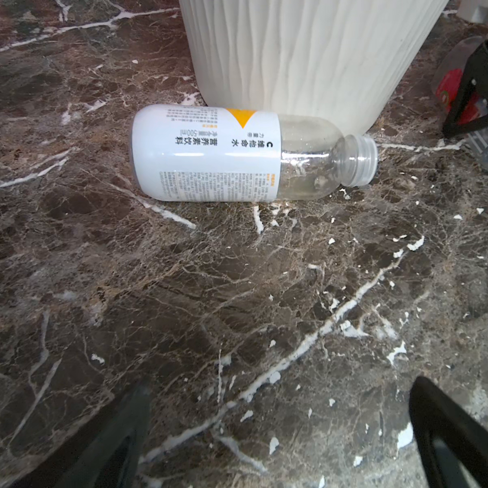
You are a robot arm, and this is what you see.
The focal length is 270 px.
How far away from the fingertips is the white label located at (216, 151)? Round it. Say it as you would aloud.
fifteen centimetres

